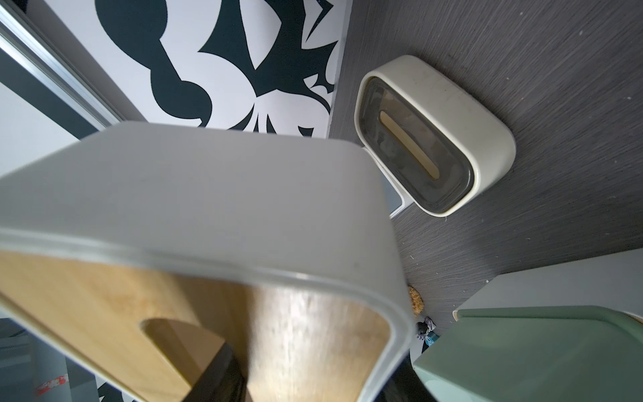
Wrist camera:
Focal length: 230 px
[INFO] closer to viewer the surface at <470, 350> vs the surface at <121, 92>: surface at <470, 350>
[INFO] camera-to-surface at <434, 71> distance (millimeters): 280
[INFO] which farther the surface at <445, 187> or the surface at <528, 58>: surface at <445, 187>
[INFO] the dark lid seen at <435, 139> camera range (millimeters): 253
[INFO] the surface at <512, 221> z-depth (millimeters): 289
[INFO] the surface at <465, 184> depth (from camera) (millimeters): 243
